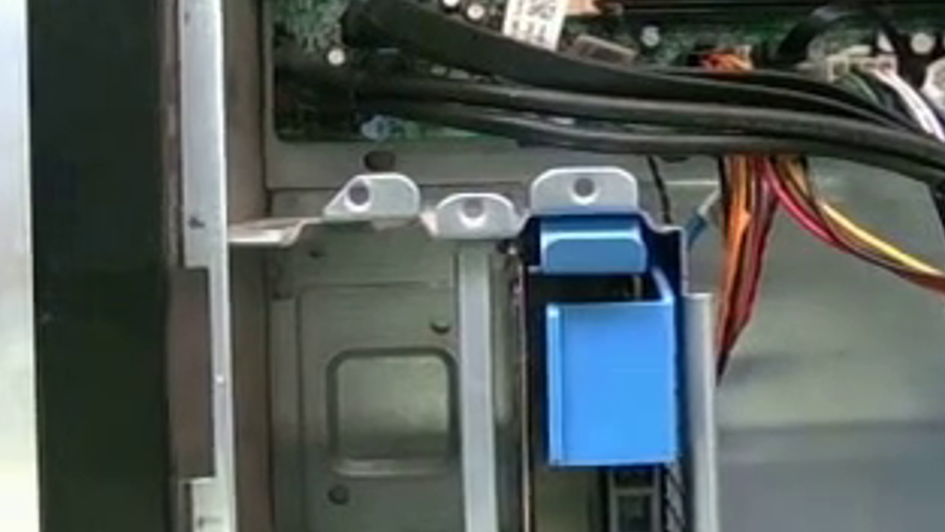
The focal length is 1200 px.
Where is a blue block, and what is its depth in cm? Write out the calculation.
Position in the image: (608, 352)
Opposite edges: (612, 303), (612, 463)
Size in pixels = 463 − 303 = 160 px
Real size ≈ 2.6 cm
Depth = focal length × real size / size in pixels = 1200 × 2.6 / 160 = 19.5 cm
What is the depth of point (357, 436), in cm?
34.3
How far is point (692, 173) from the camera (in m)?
0.33
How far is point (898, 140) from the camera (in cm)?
27.4
